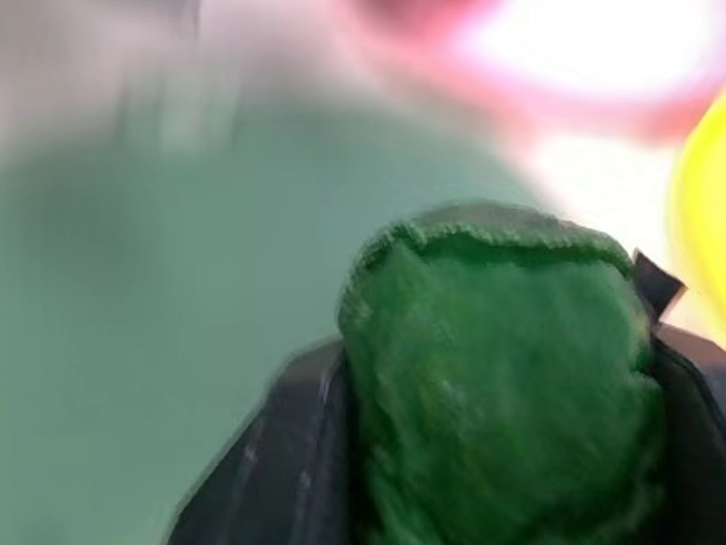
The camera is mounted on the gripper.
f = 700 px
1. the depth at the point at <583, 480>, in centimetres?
~6.8 centimetres.
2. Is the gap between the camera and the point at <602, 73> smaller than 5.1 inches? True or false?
False.
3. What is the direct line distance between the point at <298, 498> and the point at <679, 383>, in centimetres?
~4.0 centimetres.
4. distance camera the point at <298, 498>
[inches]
~2.4 inches.
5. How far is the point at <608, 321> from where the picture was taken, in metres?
~0.073 metres.
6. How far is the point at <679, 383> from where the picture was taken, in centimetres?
~7.0 centimetres.
